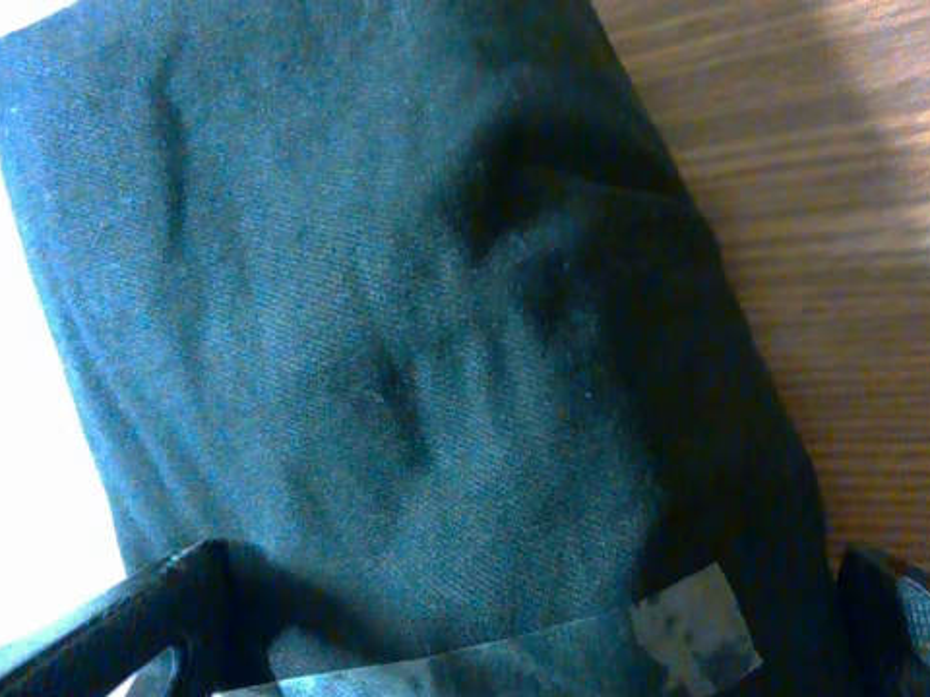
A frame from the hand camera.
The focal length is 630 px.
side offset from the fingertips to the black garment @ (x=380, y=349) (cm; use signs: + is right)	-2
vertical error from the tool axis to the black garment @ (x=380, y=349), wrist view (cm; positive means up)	3
